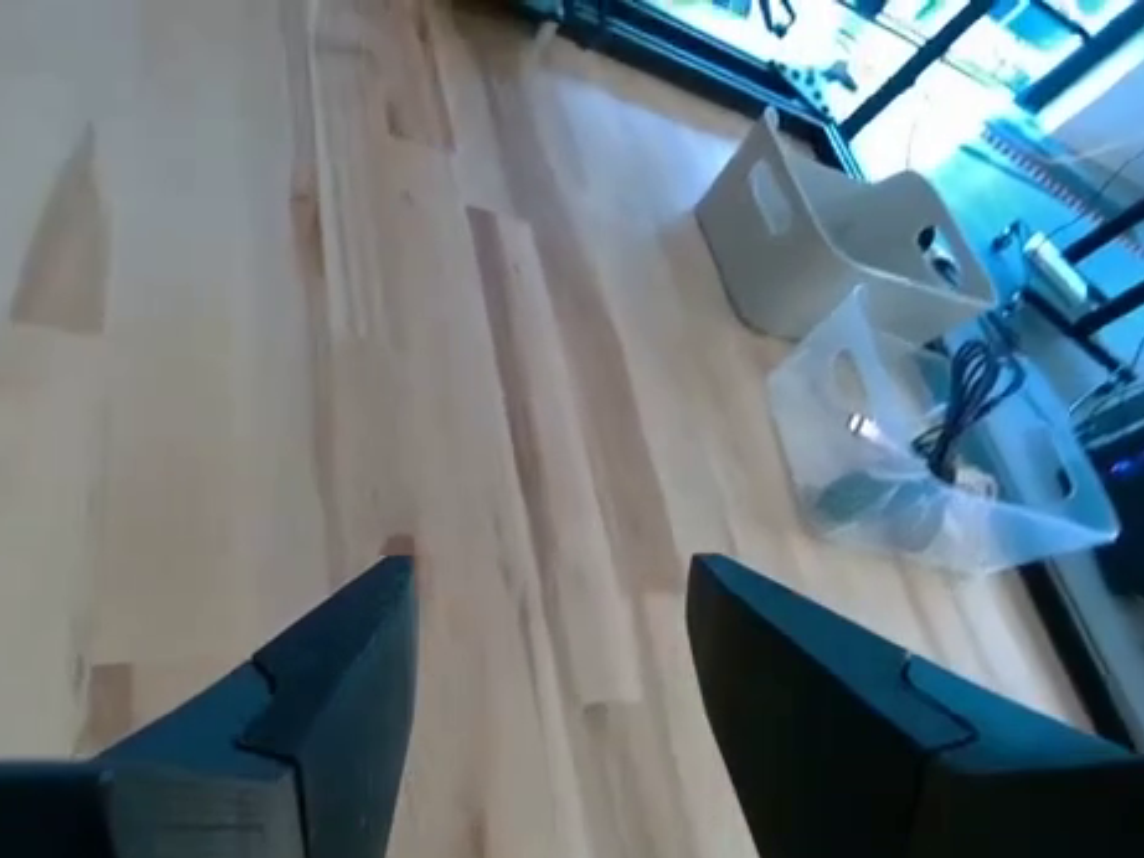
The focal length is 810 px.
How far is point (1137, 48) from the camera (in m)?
3.578
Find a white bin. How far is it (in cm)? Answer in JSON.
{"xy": [857, 375], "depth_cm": 45.5}
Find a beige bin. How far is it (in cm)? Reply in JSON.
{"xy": [812, 234], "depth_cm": 48.6}
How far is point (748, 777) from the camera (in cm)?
8.8
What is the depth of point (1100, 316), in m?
3.036
